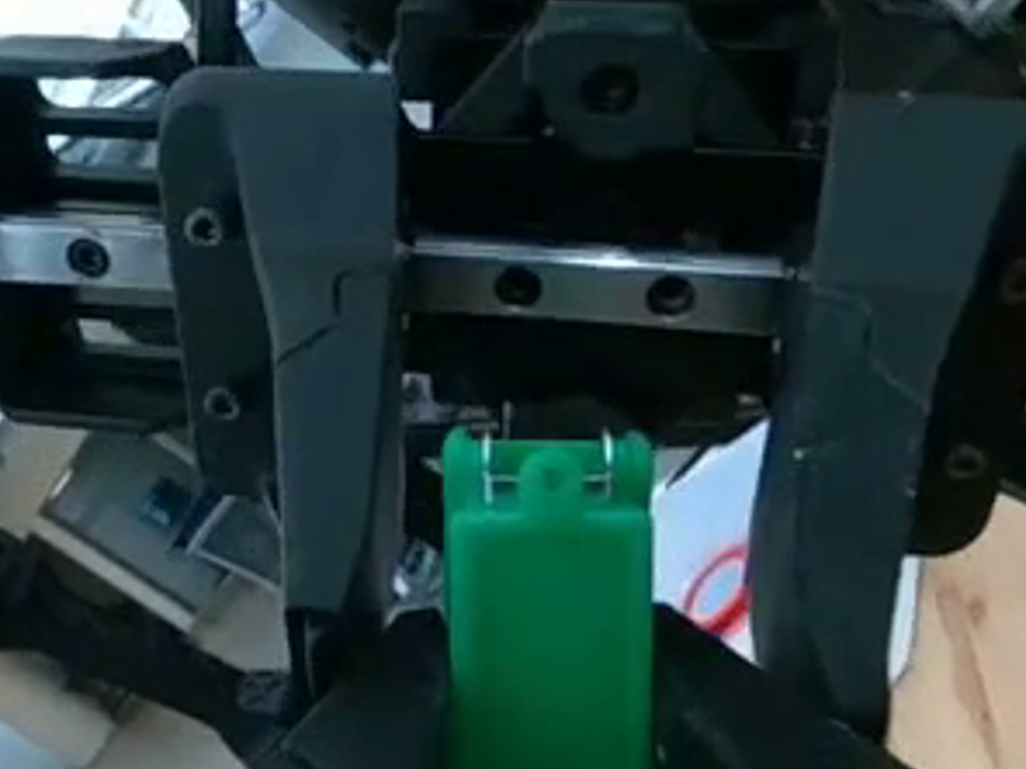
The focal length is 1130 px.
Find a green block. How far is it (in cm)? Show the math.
Position in the image: (549, 524)
Edge pixels: (452, 673), (649, 673)
Apparent span = 649 - 452 = 197 px
True span ≈ 1.6 cm
Depth = focal length * true span / apparent span = 1130 * 1.6 / 197 = 9.2 cm
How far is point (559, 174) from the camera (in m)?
0.140
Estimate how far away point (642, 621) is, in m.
0.089
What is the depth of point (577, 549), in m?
0.090
